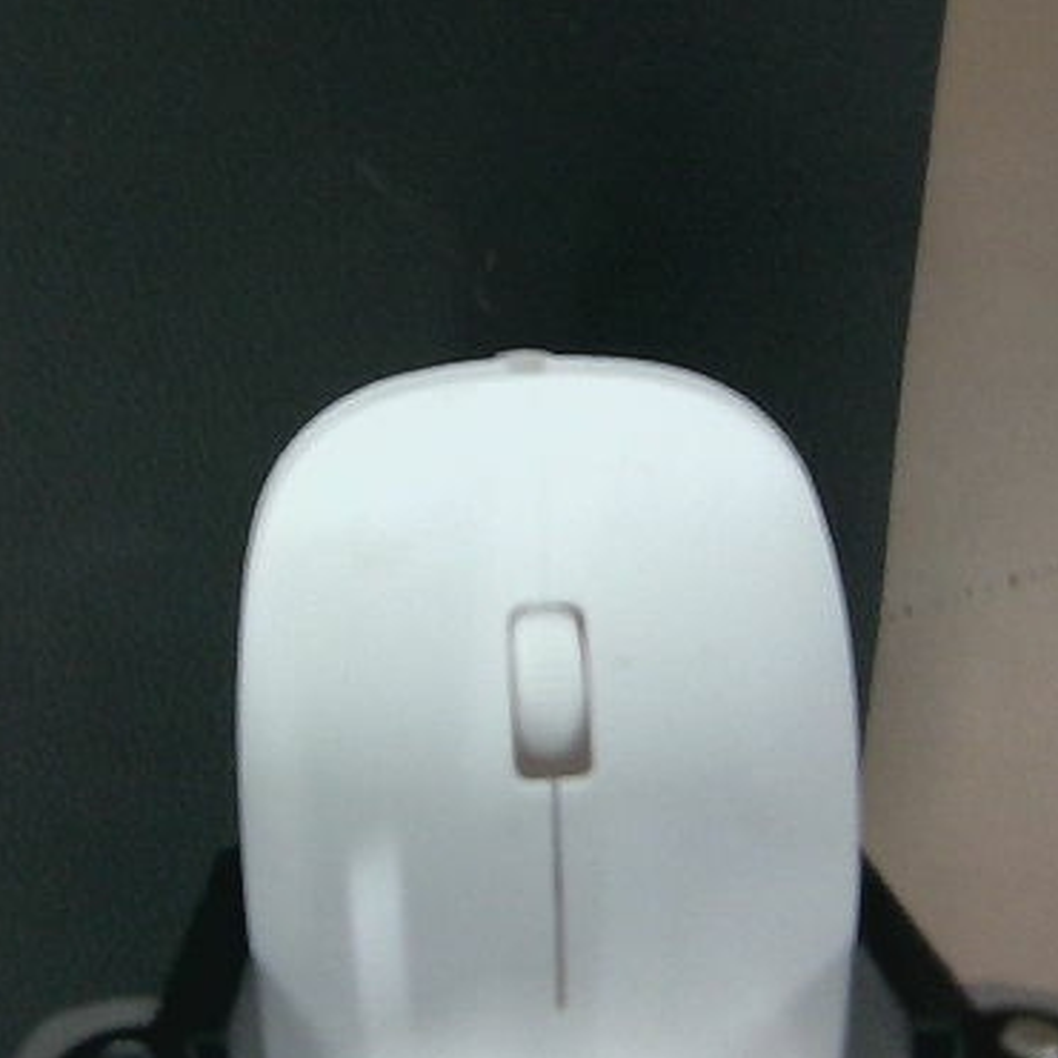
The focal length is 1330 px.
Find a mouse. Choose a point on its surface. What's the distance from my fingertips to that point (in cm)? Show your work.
Where the fingertips would meet: pixel (535, 910), depth ≈ 16.0 cm
Mouse: pixel (550, 681), depth ≈ 12.2 cm
Ahead = object depth - fingertip depth = 12.2 - 16.0 = -3.8 cm
Right of the fingertips ≈ -0.1 cm
Down from the fingertips ≈ -3.5 cm
Total distance = sqrt(ahead^2 + right^2 + down^2) = sqrt((-3.8)^2 + (-0.1)^2 + (-3.5)^2) = 5.2 cm
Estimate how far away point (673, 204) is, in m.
0.193
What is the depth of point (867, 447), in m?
0.203
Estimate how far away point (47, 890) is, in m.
0.205
